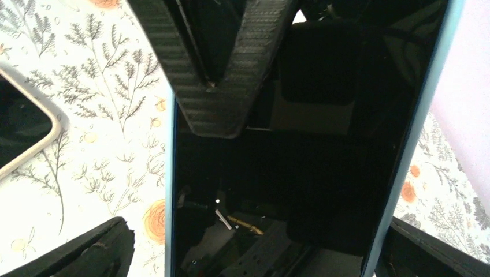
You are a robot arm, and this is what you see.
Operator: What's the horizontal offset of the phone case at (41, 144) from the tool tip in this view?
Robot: 15.8 centimetres left
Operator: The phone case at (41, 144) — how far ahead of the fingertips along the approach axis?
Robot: approximately 8.9 centimetres
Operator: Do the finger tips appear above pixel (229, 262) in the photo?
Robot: yes
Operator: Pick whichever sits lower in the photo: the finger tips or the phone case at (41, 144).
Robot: the finger tips
